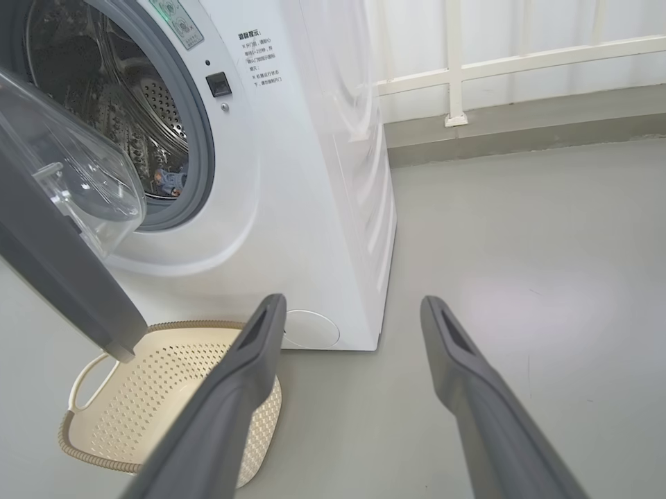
Please report the distance between the lens and the spot at x=581, y=324. No need to be exact. Say it as you would aloud. Answer: twenty inches
Please report the distance between the lens and the spot at x=225, y=243. No need to be exact. Say it as you would aloud. Answer: nineteen inches
Please report the distance between the lens and the spot at x=421, y=64. No need to be exact. Say it as you would aloud. Answer: thirty-nine inches
